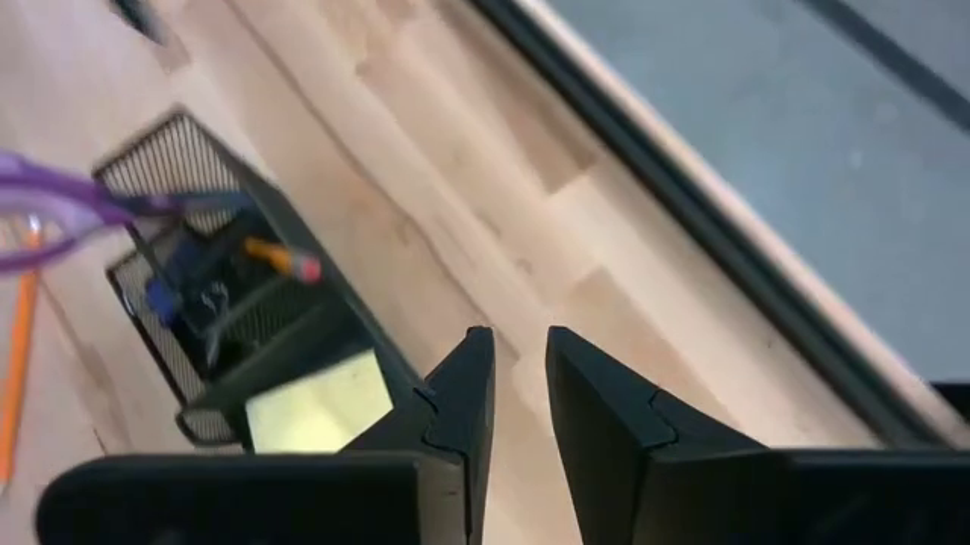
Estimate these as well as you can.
how far is the organizer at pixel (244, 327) away from the gripper tips
approx. 23.2 cm
Which way is the long orange pencil at pixel (25, 305), left or right of the gripper jaws?
left
how far forward must the claw go to be level with the long orange pencil at pixel (25, 305)
approx. 19.5 cm
